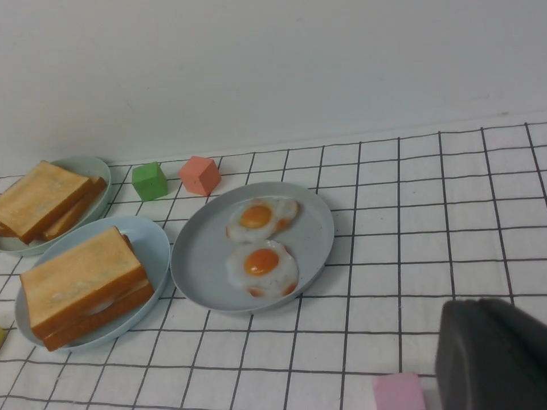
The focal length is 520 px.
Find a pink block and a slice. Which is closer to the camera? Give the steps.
Pink block: pixel (396, 388), depth: about 39.3 cm
Slice: pixel (37, 200), depth: about 69.7 cm
Depths: 39.3 < 69.7
Closer: pink block
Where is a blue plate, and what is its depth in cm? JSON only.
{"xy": [143, 231], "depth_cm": 63.9}
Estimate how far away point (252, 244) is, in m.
0.58
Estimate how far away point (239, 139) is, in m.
0.72
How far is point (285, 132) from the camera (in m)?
0.69
